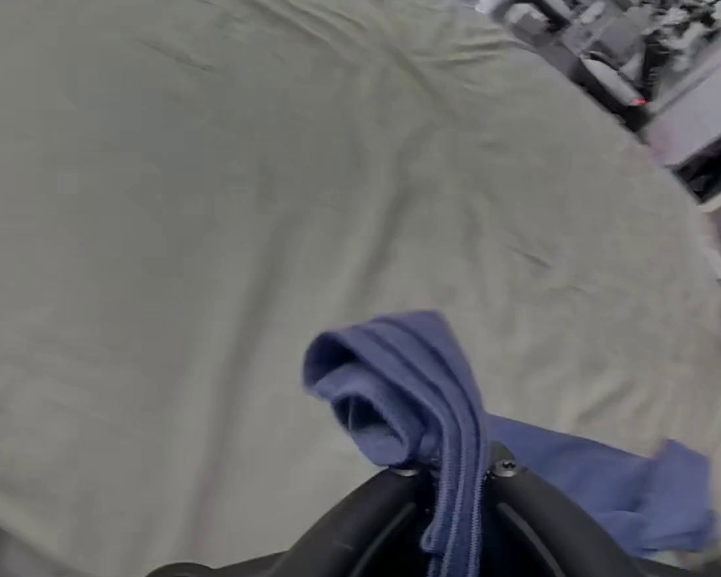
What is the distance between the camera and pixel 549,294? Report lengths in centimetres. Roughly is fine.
40

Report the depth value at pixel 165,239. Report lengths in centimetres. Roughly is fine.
26

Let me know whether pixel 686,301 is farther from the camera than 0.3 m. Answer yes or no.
Yes.

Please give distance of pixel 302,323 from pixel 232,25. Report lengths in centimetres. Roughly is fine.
38

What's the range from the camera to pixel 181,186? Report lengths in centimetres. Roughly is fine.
28

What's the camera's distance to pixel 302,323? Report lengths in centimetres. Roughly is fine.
27

